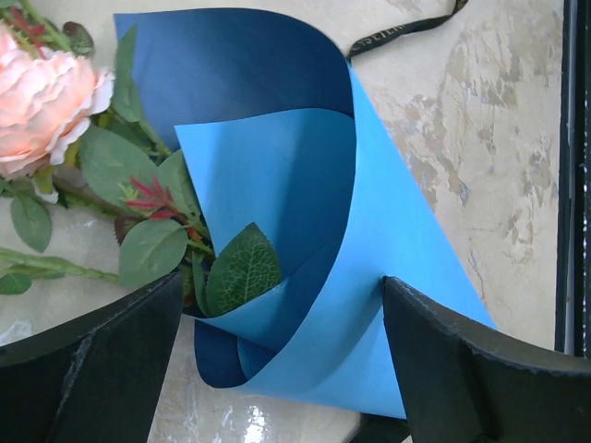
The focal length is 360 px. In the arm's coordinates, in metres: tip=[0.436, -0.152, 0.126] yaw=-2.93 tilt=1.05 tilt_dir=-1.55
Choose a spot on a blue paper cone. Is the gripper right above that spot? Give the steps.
Blue paper cone: pixel (290, 152)
Where the gripper would land: (269, 284)
Gap right in the image ≈ 0.017 m
Gap up in the image ≈ 0.075 m
Image right, in the arm's axes = (cos(yaw), sin(yaw)) = (cos(-2.93), sin(-2.93)) = (-0.978, -0.210)
Image up, in the arm's axes = (-sin(yaw), cos(yaw)) = (0.210, -0.978)
Move = gap right × image right + gap up × image up = 0.017 × (-0.978, -0.210) + 0.075 × (0.210, -0.978) = (-0.001, -0.077) m
Target = tip + move = (0.436, -0.152) + (-0.001, -0.077) = (0.435, -0.229) m
Distance to move = √((-0.001)² + (-0.077)²) = 0.077 m
Lined up (within 0.02 m)? 0.077 ≥ 0.02, so no
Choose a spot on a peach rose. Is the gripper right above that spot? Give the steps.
Peach rose: pixel (50, 94)
Where the gripper would land: (269, 284)
Gap right in the image ≈ -0.099 m
Gap up in the image ≈ 0.083 m
Image right, in the arm's axes = (cos(yaw), sin(yaw)) = (cos(-2.93), sin(-2.93)) = (-0.978, -0.210)
Image up, in the arm's axes = (-sin(yaw), cos(yaw)) = (0.210, -0.978)
Move = gap right × image right + gap up × image up = -0.099 × (-0.978, -0.210) + 0.083 × (0.210, -0.978) = (0.114, -0.060) m
Target = tip + move = (0.436, -0.152) + (0.114, -0.060) = (0.550, -0.212) m
Distance to move = √(0.114² + (-0.060)²) = 0.129 m
Lined up (within 0.02 m)? 0.129 ≥ 0.02, so no
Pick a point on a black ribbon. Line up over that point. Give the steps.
Black ribbon: pixel (386, 36)
Where the gripper would land: (269, 284)
Gap right in the image ≈ 0.127 m
Gap up in the image ≈ 0.224 m
Image right, in the arm's axes = (cos(yaw), sin(yaw)) = (cos(-2.93), sin(-2.93)) = (-0.978, -0.210)
Image up, in the arm's axes = (-sin(yaw), cos(yaw)) = (0.210, -0.978)
Move = gap right × image right + gap up × image up = 0.127 × (-0.978, -0.210) + 0.224 × (0.210, -0.978) = (-0.077, -0.246) m
Target = tip + move = (0.436, -0.152) + (-0.077, -0.246) = (0.359, -0.398) m
Distance to move = √((-0.077)² + (-0.246)²) = 0.258 m
Lined up before the move (within 0.02 m)? 0.258 ≥ 0.02, so no
